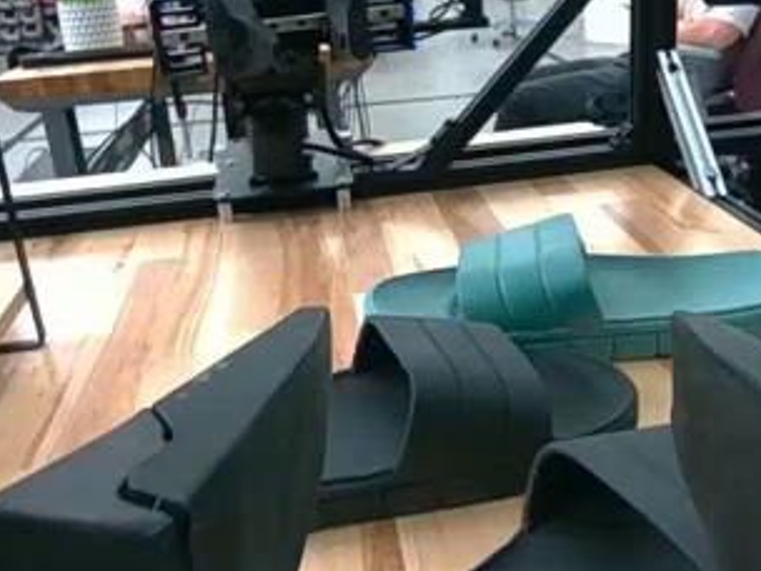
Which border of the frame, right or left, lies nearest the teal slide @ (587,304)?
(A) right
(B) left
(A) right

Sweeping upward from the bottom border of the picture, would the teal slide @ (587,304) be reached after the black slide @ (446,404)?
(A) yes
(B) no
(A) yes

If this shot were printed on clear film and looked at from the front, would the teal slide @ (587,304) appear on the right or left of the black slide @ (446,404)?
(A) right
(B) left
(A) right

